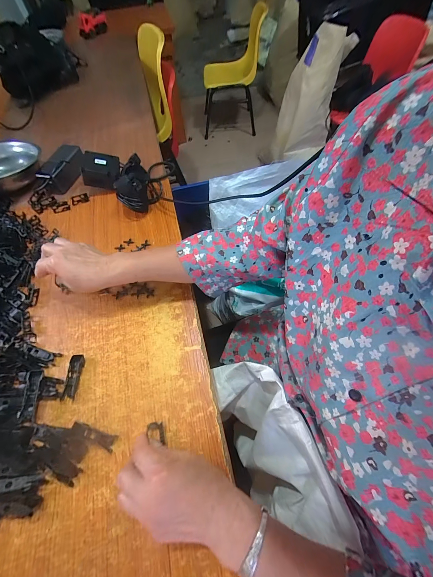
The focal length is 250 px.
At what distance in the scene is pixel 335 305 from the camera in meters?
0.258

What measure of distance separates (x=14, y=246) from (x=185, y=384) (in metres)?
0.449

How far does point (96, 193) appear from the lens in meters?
0.617

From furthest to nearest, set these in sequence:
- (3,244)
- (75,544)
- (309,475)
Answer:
(3,244) → (309,475) → (75,544)

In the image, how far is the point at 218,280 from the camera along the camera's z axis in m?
0.406

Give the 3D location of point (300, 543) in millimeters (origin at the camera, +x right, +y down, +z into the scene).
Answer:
(82, 247, 238)

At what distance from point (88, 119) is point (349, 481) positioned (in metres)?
1.118

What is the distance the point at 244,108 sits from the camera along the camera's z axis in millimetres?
2107

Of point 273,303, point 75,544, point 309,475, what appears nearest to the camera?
point 75,544

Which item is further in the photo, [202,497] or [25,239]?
[25,239]

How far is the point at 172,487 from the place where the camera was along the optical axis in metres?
0.246

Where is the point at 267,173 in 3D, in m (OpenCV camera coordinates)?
(0.132, -0.297, 0.636)

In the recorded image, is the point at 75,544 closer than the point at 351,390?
No

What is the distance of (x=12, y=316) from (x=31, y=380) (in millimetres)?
145

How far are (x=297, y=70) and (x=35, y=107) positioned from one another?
3.795 ft

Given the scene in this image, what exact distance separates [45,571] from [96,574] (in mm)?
61

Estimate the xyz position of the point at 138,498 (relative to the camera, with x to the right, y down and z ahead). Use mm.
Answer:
(-81, 218, 254)

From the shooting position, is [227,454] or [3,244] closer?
[227,454]

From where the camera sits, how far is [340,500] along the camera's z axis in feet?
1.021

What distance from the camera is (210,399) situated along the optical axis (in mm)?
359

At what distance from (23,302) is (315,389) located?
1.659ft

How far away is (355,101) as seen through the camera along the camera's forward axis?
1401mm

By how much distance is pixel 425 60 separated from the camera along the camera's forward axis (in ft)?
4.300
